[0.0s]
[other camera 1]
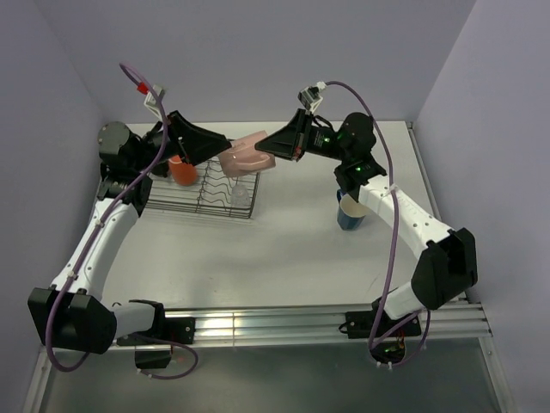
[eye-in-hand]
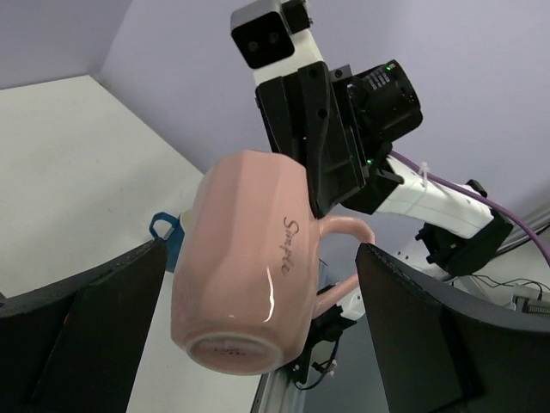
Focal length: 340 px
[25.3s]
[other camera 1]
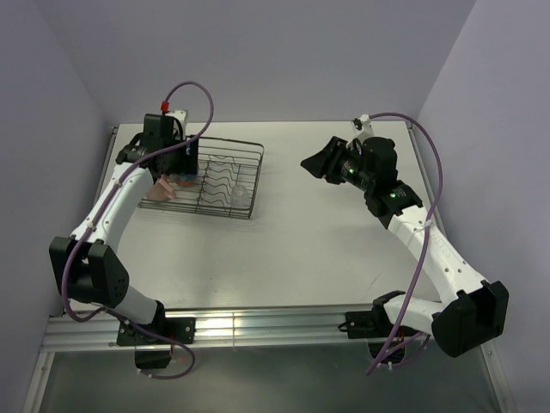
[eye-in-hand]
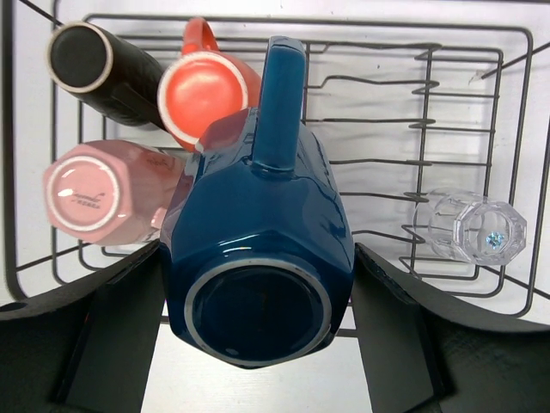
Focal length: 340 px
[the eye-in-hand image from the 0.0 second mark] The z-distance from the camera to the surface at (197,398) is 505 millimeters.
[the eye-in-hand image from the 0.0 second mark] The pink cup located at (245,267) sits 151 millimeters from the camera.
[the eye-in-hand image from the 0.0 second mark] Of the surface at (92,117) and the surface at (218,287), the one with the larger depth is the surface at (92,117).
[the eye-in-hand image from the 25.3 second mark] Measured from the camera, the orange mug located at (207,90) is 209 millimeters away.
